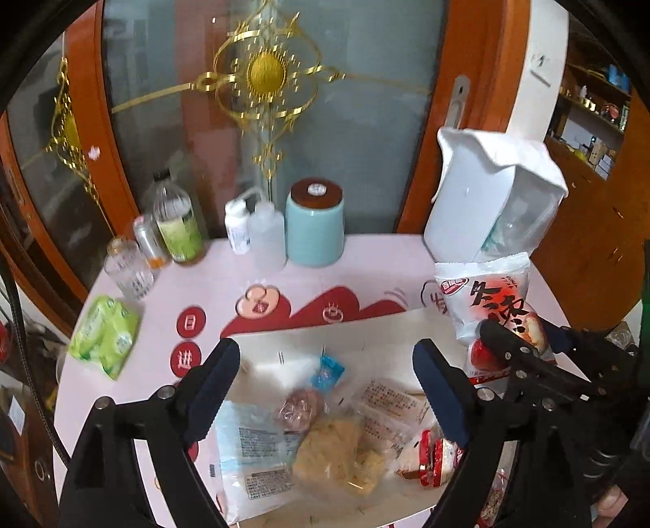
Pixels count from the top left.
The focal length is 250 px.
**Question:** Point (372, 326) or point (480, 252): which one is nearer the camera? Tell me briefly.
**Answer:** Pretty sure it's point (372, 326).

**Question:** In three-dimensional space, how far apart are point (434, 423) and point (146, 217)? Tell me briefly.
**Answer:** I'd say 56.5 centimetres.

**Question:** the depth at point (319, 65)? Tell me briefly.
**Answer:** Estimated at 29.5 centimetres.

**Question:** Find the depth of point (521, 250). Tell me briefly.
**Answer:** It's about 39.1 centimetres away.

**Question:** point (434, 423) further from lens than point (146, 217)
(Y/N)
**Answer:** N

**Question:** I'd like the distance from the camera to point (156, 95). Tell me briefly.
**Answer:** Around 27.1 centimetres.

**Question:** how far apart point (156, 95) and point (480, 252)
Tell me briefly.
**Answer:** I get 61.7 centimetres.

